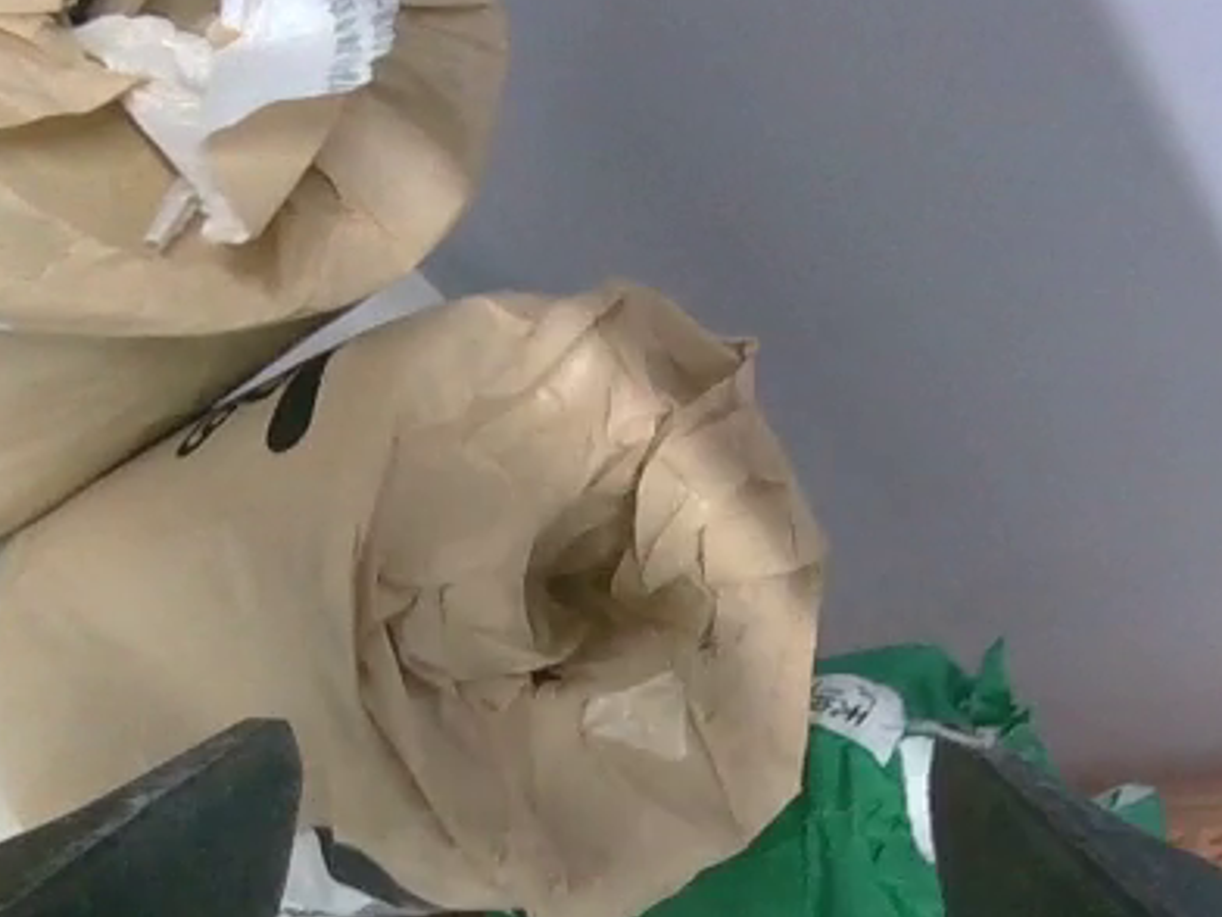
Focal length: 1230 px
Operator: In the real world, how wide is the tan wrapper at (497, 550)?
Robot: 8 cm
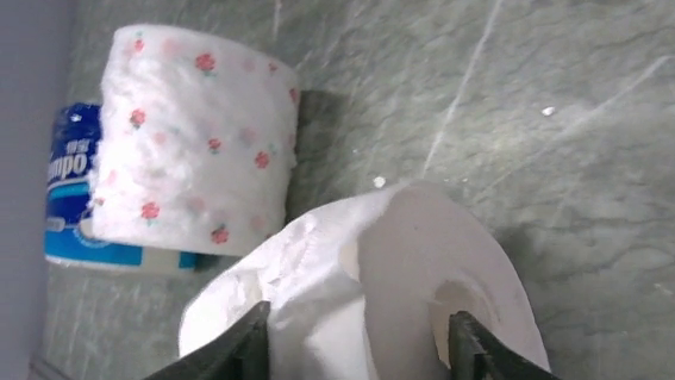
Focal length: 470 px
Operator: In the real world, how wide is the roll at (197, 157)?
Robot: 10 cm
